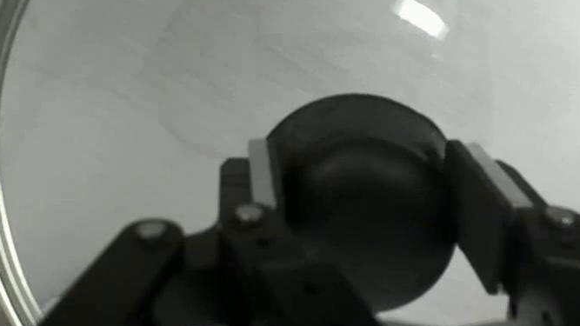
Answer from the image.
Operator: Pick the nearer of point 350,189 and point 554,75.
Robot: point 350,189
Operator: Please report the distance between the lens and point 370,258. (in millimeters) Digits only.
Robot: 159
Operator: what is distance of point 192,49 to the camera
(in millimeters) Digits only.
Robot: 446
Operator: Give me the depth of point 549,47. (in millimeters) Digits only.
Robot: 481
